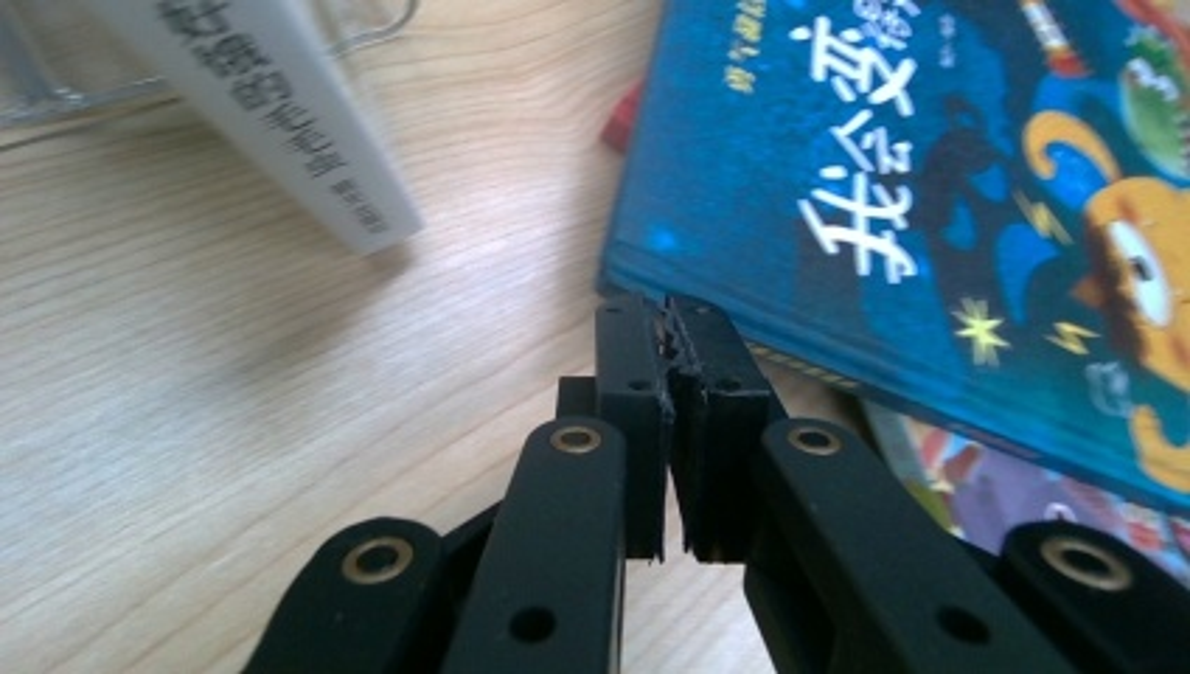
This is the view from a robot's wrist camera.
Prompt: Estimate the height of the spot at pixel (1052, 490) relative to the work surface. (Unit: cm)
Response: ~2.0 centimetres

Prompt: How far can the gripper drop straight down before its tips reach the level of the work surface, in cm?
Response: ~3.7 centimetres

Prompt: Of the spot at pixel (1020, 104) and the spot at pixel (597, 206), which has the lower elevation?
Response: the spot at pixel (597, 206)

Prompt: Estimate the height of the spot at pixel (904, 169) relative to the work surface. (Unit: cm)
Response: ~2.9 centimetres

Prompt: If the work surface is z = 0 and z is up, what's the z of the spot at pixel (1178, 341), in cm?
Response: ~3.3 centimetres

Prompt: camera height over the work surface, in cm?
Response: ~13.4 centimetres

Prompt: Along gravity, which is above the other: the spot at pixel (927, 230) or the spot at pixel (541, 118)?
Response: the spot at pixel (927, 230)

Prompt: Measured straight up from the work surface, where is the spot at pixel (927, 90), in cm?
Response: ~2.9 centimetres

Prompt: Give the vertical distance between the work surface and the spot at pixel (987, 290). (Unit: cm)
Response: ~2.9 centimetres

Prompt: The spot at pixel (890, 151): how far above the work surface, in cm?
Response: ~2.9 centimetres

